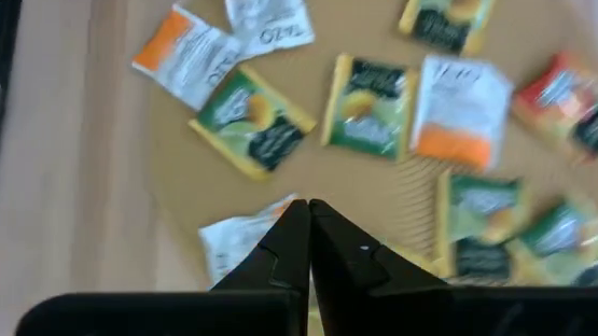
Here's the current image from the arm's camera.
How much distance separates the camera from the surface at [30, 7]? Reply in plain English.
Along the camera's viewing axis, the surface at [30, 7] is 29.1 centimetres out.

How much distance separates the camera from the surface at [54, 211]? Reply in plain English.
Along the camera's viewing axis, the surface at [54, 211] is 26.6 centimetres out.

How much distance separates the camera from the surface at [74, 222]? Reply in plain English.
Along the camera's viewing axis, the surface at [74, 222] is 26.5 centimetres out.

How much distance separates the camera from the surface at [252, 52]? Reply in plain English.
Along the camera's viewing axis, the surface at [252, 52] is 28.1 centimetres out.

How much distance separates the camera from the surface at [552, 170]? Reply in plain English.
Along the camera's viewing axis, the surface at [552, 170] is 27.3 centimetres out.

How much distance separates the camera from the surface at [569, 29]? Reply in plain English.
Along the camera's viewing axis, the surface at [569, 29] is 29.0 centimetres out.

